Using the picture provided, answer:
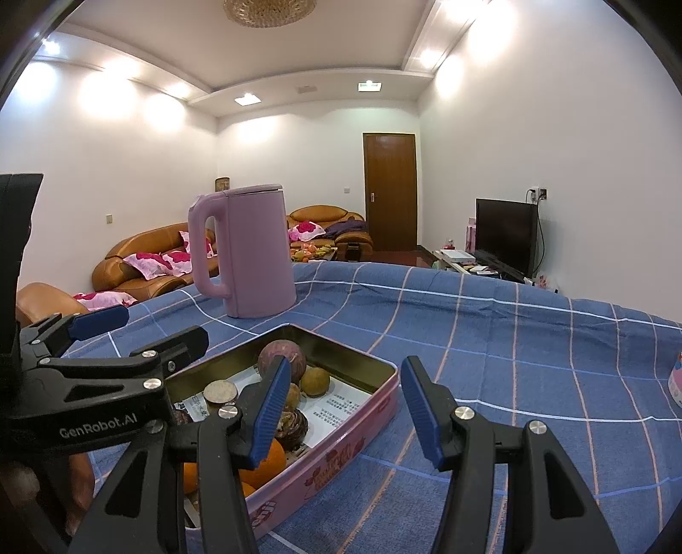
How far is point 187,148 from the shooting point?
2.99 metres

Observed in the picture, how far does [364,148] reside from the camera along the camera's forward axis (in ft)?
12.60

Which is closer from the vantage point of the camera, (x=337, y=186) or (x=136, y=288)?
(x=136, y=288)

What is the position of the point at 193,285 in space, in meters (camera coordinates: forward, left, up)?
(0.492, 0.320, 0.016)

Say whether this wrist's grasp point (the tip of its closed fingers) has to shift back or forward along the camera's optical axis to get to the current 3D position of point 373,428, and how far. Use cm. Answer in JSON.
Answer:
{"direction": "forward", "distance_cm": 5.3}

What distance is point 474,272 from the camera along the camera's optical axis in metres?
1.67

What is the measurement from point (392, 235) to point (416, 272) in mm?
4090

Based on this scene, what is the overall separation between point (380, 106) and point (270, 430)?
4.79 metres

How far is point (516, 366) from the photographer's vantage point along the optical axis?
0.826 ft

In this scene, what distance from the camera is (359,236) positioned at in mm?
3284

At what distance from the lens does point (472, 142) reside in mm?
2016

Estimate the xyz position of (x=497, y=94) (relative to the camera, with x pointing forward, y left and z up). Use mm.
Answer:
(1346, -1218, 1573)

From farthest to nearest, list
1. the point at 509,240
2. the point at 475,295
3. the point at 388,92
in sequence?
1. the point at 388,92
2. the point at 509,240
3. the point at 475,295

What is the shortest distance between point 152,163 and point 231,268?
3.37 meters

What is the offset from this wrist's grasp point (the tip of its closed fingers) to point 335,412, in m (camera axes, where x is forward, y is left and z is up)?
(0.090, 0.009, -0.071)

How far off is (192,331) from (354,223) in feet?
11.69

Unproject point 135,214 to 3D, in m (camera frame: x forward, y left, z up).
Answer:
(2.185, 2.382, 0.896)

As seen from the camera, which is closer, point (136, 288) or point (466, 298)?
point (466, 298)

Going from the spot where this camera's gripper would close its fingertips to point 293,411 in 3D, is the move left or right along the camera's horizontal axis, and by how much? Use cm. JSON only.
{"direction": "left", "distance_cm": 4.1}

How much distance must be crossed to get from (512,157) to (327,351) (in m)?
2.01

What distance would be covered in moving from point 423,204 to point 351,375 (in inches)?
168.31

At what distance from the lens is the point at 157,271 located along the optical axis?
6.016 feet

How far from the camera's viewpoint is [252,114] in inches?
142.34

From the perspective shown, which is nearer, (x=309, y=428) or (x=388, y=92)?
(x=309, y=428)

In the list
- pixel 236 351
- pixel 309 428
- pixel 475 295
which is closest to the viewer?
pixel 309 428

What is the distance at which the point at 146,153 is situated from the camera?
2181 mm

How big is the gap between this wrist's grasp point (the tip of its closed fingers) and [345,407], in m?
0.12
